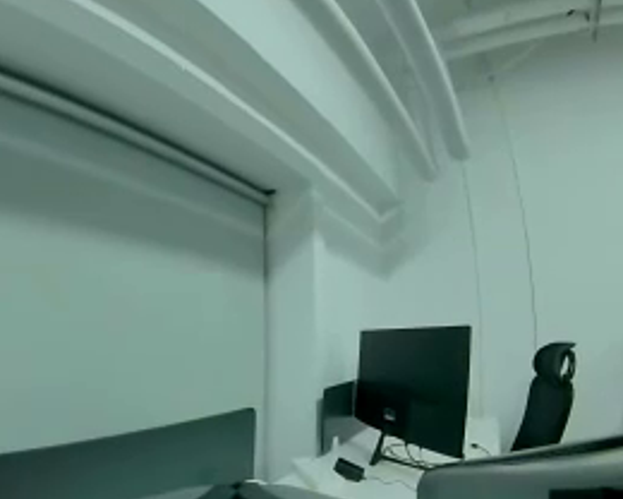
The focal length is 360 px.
**Need the camera-distance difference: the point at 403,188 minus the point at 398,116.**
0.96 m

**What's the camera depth reading for the point at 49,200?**
0.70 m

**How far back from the lens is the point at 377,409?**
1.23 m

**Tell me if the point at 322,145 is nearer to the camera than 0.66 m. Write 1 for yes and 0 for no.**
0

**What is the depth value of the point at 377,236?**
2.21 m

**How far back from the lens is the point at 214,481?**
0.67 m

